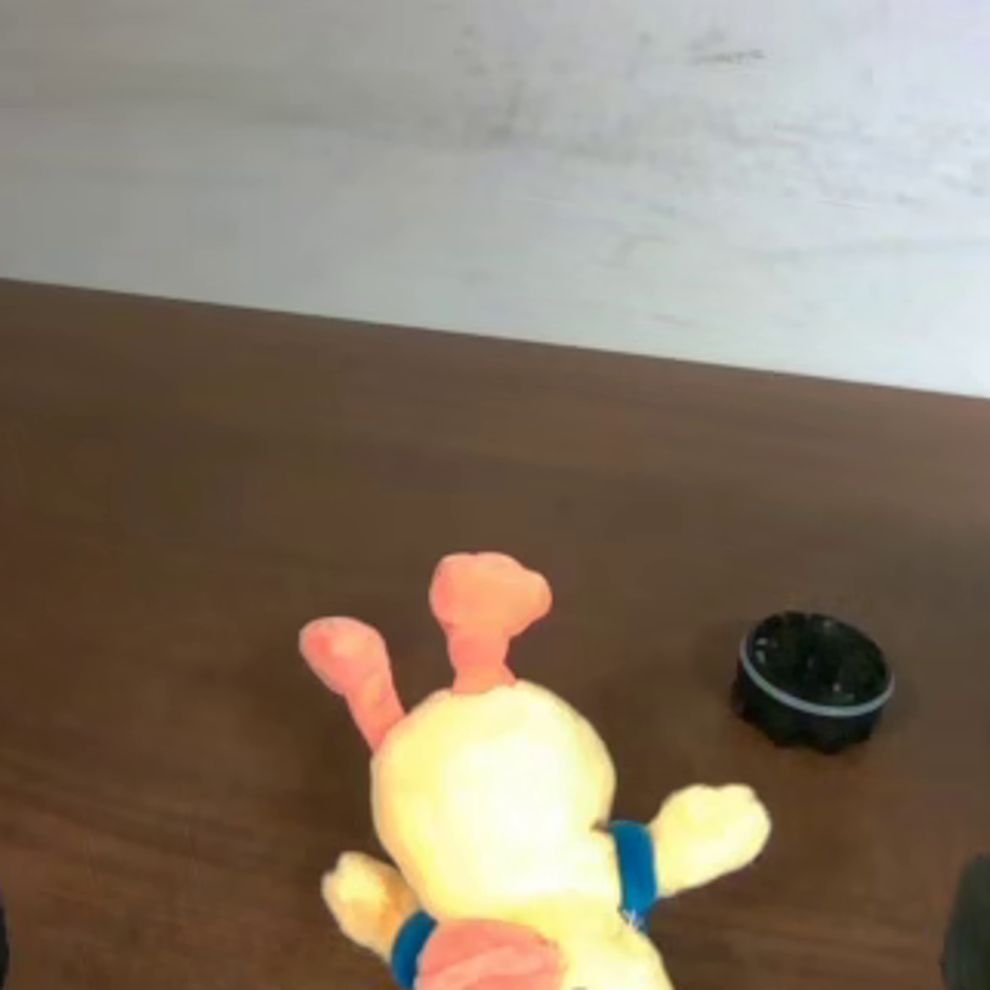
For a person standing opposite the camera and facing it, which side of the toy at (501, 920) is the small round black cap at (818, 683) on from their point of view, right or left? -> left
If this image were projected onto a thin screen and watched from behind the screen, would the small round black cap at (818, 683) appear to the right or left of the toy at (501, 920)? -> left
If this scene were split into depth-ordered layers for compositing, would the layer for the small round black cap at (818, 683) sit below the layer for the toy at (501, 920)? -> yes
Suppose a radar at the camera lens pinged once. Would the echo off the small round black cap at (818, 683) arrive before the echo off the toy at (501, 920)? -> no
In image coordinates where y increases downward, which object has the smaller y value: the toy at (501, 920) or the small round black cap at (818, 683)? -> the small round black cap
